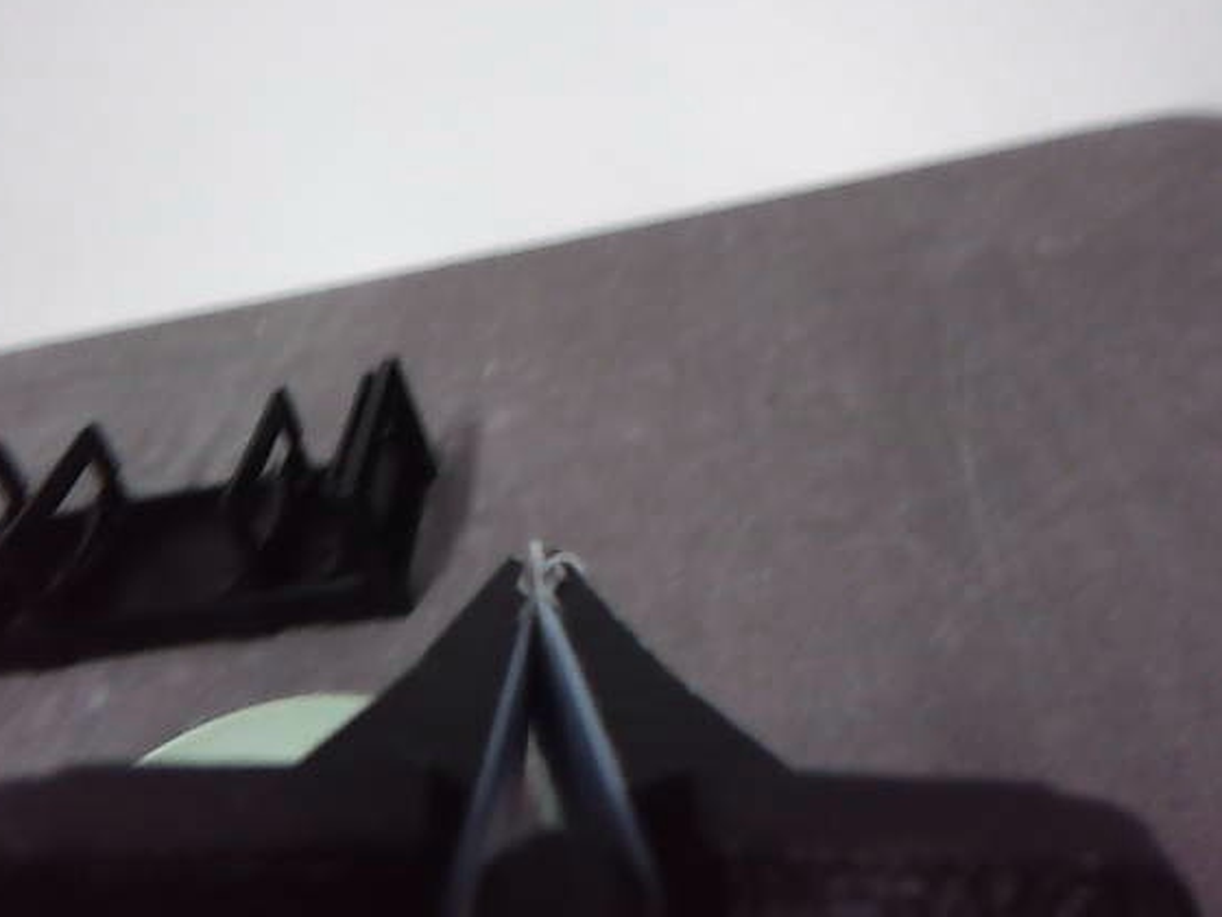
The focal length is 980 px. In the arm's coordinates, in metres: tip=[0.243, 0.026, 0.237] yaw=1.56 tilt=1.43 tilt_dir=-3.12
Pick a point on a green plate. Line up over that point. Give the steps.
Green plate: at (256, 736)
Where the gripper would land: below the image
Offset right in the image ≈ -0.161 m
Offset up in the image ≈ 0.171 m
Image right, in the arm's axes = (cos(yaw), sin(yaw)) = (cos(1.56), sin(1.56)) = (0.011, 1.000)
Image up, in the arm's axes = (-sin(yaw), cos(yaw)) = (-1.000, 0.011)
Move = offset right × image right + offset up × image up = -0.161 × (0.011, 1.000) + 0.171 × (-1.000, 0.011) = (-0.173, -0.159) m
New position = tip + move = (0.243, 0.026) + (-0.173, -0.159) = (0.070, -0.133) m
Length of the move = √((-0.173)² + (-0.159)²) = 0.235 m
Lined up before the move (within 0.02 m)? 0.235 ≥ 0.02, so no
